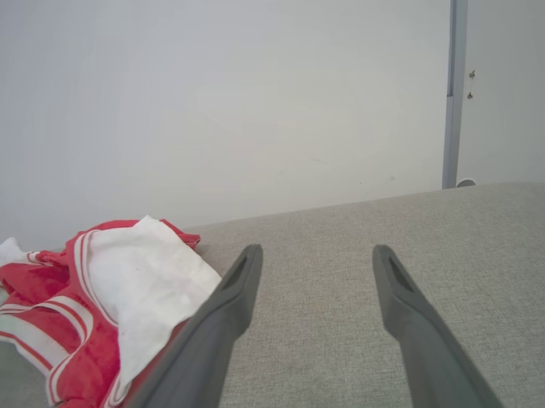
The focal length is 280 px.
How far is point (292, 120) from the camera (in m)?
0.51
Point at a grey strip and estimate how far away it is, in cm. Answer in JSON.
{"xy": [453, 69], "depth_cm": 51.1}
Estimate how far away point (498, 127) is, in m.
0.57
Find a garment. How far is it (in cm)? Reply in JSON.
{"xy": [121, 292], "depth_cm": 20.3}
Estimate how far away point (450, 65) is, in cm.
50.6
